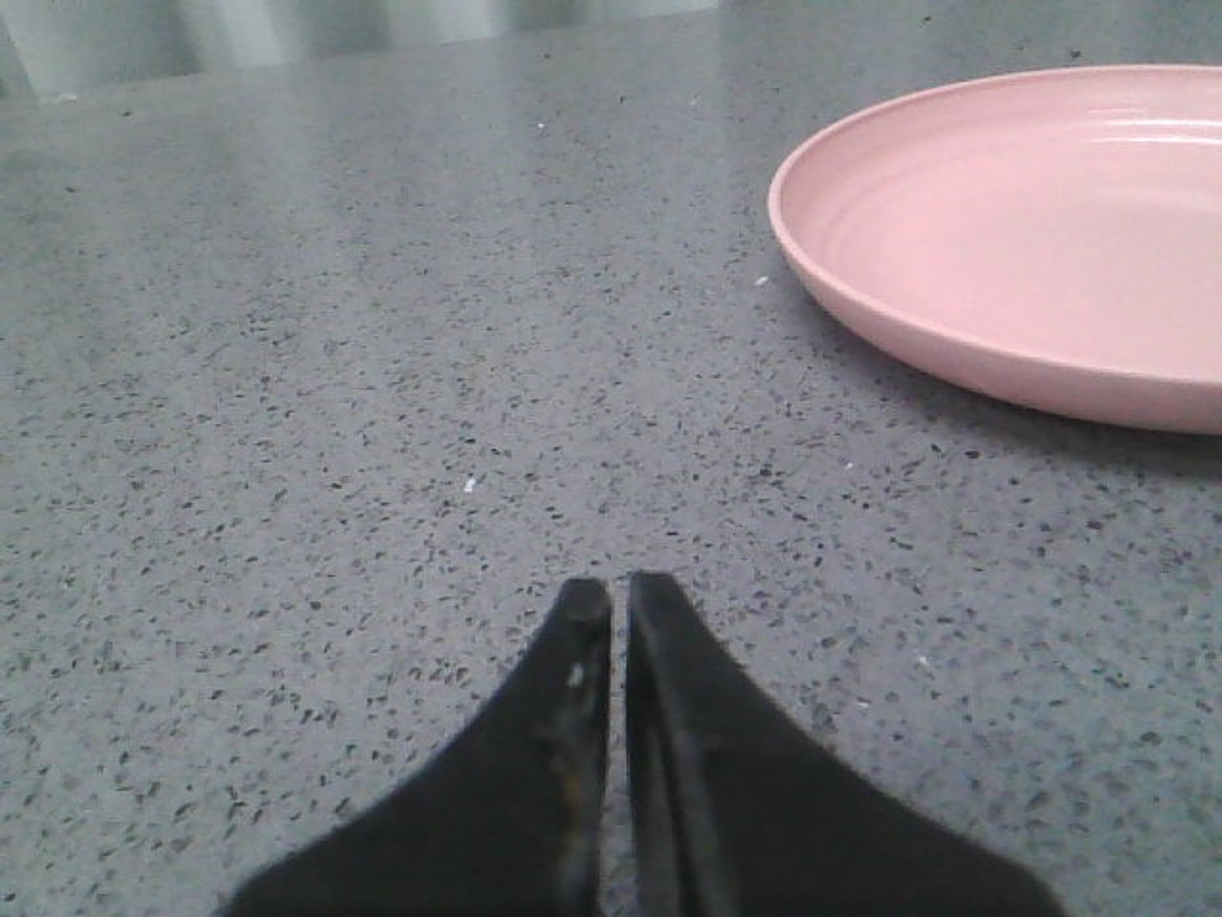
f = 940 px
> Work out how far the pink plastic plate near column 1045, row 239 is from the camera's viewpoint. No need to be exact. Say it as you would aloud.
Twenty-nine centimetres.
